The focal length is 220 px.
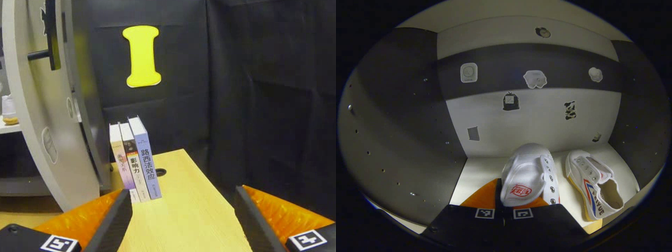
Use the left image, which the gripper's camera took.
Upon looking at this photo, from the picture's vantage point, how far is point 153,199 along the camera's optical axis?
0.606 meters

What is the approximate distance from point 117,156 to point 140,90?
463 millimetres

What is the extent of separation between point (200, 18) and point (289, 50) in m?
0.514

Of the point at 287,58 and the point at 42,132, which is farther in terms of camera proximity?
the point at 287,58

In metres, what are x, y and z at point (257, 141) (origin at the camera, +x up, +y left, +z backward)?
(-0.083, -0.378, -0.853)

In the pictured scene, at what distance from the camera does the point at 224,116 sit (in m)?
1.009

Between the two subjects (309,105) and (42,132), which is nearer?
(42,132)

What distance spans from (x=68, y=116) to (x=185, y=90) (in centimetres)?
72.5

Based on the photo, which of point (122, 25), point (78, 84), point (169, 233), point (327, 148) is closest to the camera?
point (78, 84)

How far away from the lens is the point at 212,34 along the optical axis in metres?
0.927

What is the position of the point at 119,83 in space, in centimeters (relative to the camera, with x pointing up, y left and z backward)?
(20.2, 21.0, -87.6)

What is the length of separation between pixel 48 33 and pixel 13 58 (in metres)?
0.048

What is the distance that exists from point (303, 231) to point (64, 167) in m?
0.288

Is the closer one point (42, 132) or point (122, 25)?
point (42, 132)

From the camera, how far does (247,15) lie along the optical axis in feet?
2.309

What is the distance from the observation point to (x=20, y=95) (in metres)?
0.178

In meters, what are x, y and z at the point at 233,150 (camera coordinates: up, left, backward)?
(-0.140, -0.317, -1.008)

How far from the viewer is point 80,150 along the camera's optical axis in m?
0.410

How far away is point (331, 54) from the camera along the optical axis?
0.465 metres

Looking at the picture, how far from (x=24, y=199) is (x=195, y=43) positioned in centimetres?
106.1

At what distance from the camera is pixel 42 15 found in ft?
0.757

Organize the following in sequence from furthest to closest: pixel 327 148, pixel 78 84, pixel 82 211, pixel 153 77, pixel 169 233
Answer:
pixel 153 77, pixel 327 148, pixel 169 233, pixel 78 84, pixel 82 211

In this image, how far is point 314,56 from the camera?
52.0 cm
